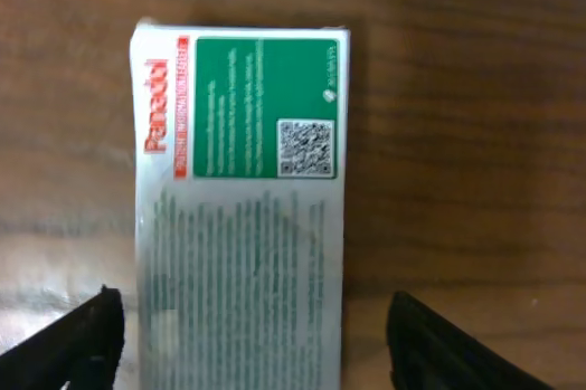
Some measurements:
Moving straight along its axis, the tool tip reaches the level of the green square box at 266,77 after 24 mm.
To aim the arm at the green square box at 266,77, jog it 3 mm right and 58 mm up.
